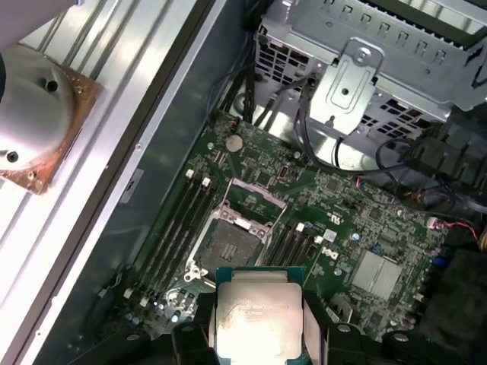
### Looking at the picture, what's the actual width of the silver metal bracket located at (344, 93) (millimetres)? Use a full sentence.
Edge to edge, the silver metal bracket located at (344, 93) spans 47 mm.

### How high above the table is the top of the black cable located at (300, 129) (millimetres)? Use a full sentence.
The top of the black cable located at (300, 129) is 86 mm above the table.

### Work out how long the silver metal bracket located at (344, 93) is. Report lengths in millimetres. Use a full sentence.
Judging from the image, the silver metal bracket located at (344, 93) is about 84 mm long.

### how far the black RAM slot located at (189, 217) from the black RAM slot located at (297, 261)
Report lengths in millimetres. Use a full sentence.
The segment joining the black RAM slot located at (189, 217) and the black RAM slot located at (297, 261) has a length of 130 mm.

